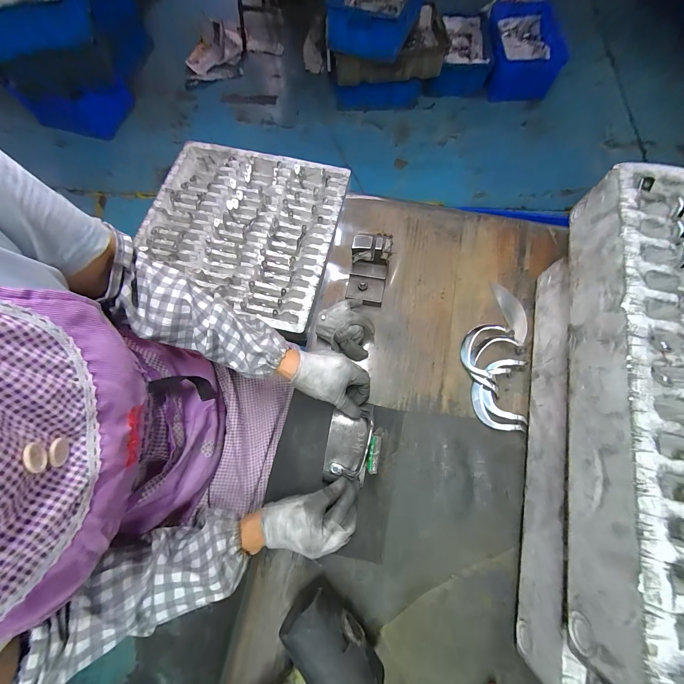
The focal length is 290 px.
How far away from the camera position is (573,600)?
281mm

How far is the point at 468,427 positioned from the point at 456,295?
0.736ft

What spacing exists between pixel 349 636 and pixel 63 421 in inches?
14.36

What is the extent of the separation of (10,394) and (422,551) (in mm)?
464

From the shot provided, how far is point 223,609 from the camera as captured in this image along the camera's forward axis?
3.191 feet

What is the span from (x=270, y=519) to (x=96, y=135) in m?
2.383

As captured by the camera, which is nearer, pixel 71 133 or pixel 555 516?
pixel 555 516

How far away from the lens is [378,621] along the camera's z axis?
1.220ft

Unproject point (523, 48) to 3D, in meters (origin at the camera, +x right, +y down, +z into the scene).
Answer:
(1.150, -1.860, 1.821)

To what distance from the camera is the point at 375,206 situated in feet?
1.849

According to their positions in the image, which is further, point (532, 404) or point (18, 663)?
point (532, 404)

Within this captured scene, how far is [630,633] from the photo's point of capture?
0.731ft

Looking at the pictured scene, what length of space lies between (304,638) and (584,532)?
0.311m

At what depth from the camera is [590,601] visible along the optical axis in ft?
0.861

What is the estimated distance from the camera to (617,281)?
0.312 m

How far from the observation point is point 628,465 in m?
0.254

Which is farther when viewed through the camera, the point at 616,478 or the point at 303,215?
the point at 303,215

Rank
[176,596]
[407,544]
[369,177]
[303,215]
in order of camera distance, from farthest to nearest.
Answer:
[369,177] > [303,215] > [407,544] > [176,596]

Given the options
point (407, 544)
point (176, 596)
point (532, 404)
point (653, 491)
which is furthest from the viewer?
point (532, 404)

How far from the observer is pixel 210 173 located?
3.033ft

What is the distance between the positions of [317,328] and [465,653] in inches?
18.23

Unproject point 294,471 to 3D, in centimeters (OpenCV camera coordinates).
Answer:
(-7.0, 19.0, 42.2)

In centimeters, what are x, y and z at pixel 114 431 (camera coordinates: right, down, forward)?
(-19.6, 7.7, 24.7)
